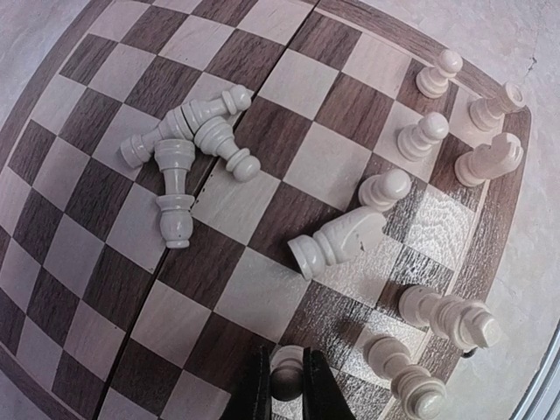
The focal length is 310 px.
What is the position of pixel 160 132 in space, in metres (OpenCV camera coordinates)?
(-0.049, -0.032, 0.117)

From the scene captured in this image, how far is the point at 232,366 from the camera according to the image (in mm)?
118

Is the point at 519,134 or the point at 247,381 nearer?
the point at 247,381

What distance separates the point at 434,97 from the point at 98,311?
0.190 metres

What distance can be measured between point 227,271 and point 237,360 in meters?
0.038

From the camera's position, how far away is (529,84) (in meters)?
0.169

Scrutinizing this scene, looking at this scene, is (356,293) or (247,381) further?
(356,293)

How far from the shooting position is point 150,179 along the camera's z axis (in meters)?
0.127

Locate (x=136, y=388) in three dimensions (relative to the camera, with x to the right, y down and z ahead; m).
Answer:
(-0.066, 0.081, 0.114)

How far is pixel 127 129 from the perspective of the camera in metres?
0.131

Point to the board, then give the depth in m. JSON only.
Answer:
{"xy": [341, 157], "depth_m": 0.130}

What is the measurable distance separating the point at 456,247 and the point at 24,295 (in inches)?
8.57

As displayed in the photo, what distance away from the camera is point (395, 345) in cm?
11.2

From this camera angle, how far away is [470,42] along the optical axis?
6.76 inches

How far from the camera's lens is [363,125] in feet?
0.435

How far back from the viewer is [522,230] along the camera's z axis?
6.04 inches

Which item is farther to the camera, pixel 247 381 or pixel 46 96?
pixel 46 96

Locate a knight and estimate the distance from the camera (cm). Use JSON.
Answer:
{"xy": [337, 242], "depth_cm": 11.0}

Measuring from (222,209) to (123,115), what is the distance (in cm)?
6.9

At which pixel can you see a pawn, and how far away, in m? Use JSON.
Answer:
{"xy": [286, 374], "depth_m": 0.078}
